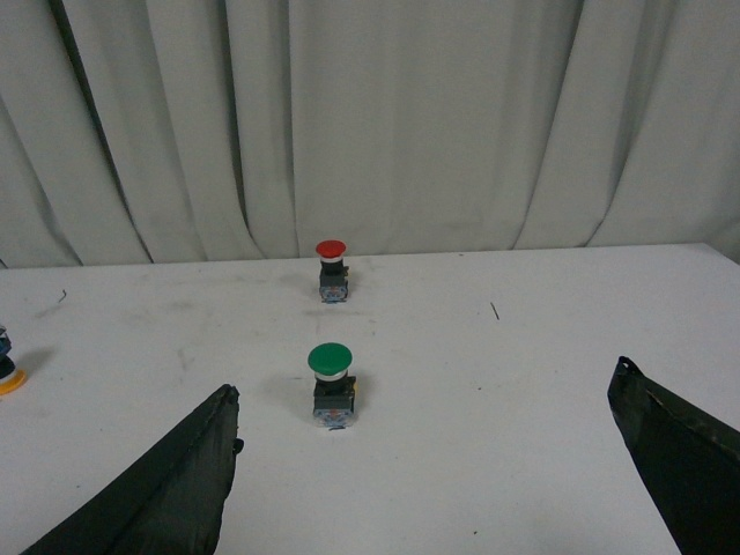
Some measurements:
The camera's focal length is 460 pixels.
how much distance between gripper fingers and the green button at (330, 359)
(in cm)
about 29.9 cm
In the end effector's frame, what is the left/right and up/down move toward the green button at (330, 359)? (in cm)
left: 4.4 cm / down: 18.3 cm
